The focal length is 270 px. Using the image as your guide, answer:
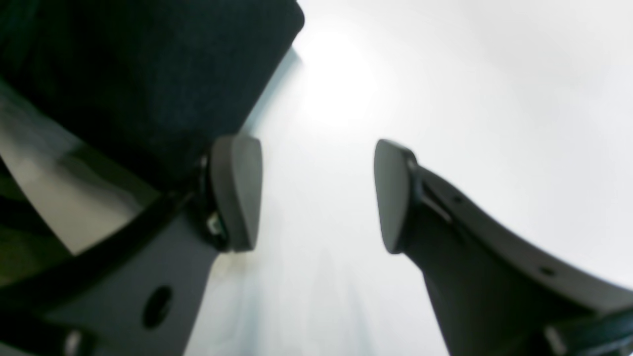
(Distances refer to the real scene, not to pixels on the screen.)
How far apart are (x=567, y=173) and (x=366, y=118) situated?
0.140 meters

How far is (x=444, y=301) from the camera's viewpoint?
74 millimetres

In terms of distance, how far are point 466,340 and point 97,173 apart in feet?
0.670

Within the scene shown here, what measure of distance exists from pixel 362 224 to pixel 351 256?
0.067 ft

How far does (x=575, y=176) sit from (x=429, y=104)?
108mm

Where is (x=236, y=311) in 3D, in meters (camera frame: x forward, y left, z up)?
(0.149, 0.045, -0.073)

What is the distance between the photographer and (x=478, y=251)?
2.38 inches

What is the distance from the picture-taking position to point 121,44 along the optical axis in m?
0.133

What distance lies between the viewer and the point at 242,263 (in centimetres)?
15.5

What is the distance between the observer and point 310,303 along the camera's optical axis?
15.2 cm

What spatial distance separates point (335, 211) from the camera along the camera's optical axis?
0.541 feet

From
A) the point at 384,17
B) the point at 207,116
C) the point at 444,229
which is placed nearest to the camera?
the point at 444,229

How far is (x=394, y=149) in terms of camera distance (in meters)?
0.090

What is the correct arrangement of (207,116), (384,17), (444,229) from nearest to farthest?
(444,229) → (207,116) → (384,17)

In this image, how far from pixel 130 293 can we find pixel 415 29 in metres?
0.227

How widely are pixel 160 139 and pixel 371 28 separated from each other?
162 mm

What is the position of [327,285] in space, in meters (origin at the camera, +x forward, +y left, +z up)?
(0.154, -0.005, -0.061)

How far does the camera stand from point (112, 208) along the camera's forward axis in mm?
161

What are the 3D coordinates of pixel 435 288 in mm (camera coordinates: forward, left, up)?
(78, -34, -32)

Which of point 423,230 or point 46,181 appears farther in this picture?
point 46,181

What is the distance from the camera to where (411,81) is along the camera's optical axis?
0.623 feet

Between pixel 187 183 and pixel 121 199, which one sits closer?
pixel 187 183
